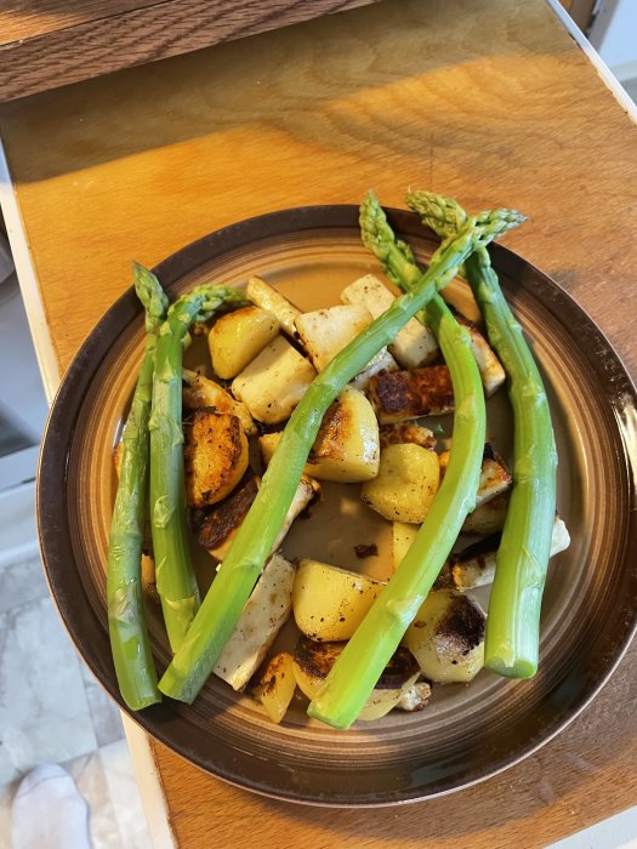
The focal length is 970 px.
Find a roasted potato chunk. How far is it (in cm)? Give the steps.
Position in the image: (257, 624)
Edges: (229, 684), (286, 560)
Size in the image = √((286 − 229)² + (684 − 560)²) = 136 px
True size ≈ 6.0 cm
Depth = focal length × true size / size in the image = 970 × 6.0 / 136 = 42.8 cm
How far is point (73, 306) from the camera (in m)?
0.517
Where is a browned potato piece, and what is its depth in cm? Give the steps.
Position in the image: (325, 660)
Edges: (294, 661), (410, 687)
Size in the image = √((410 − 294)² + (687 − 661)²) = 119 px
True size ≈ 5.0 cm
Depth = focal length × true size / size in the image = 970 × 5.0 / 119 = 40.8 cm
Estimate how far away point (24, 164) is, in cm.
55.5
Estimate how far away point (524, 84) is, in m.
0.580
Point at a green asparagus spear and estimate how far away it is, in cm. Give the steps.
Position in the image: (436, 523)
Edges: (348, 727), (450, 312)
Size in the image = √((450 − 348)² + (727 − 312)²) = 427 px
True size ≈ 17.7 cm
Depth = focal length × true size / size in the image = 970 × 17.7 / 427 = 40.2 cm
